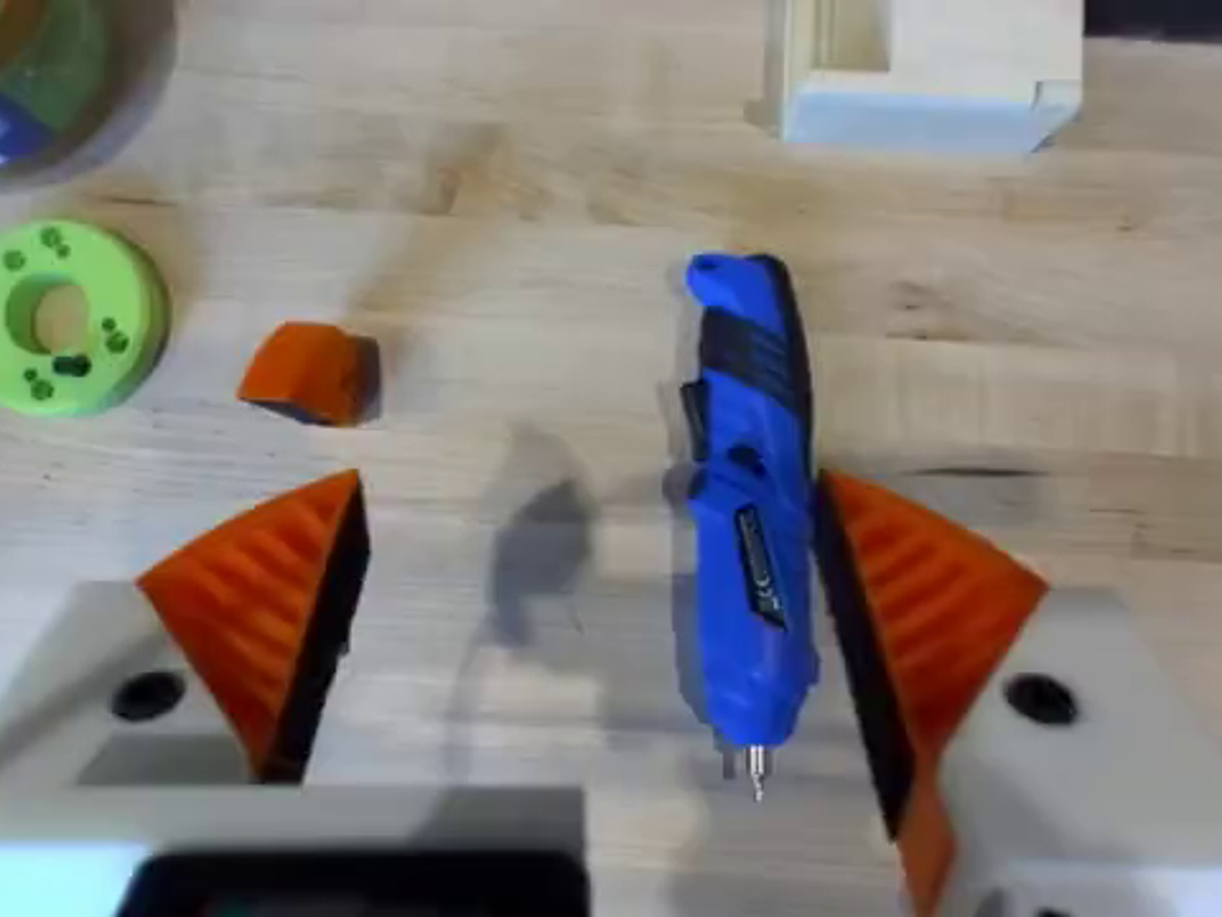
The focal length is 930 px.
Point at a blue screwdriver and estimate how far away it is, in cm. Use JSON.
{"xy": [749, 396], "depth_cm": 38.2}
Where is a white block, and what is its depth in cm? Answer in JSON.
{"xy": [920, 75], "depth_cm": 37.9}
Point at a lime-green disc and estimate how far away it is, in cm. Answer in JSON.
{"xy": [47, 255], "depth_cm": 41.3}
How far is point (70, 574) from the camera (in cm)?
42.0
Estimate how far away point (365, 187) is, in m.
0.43
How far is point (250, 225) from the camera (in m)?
0.43
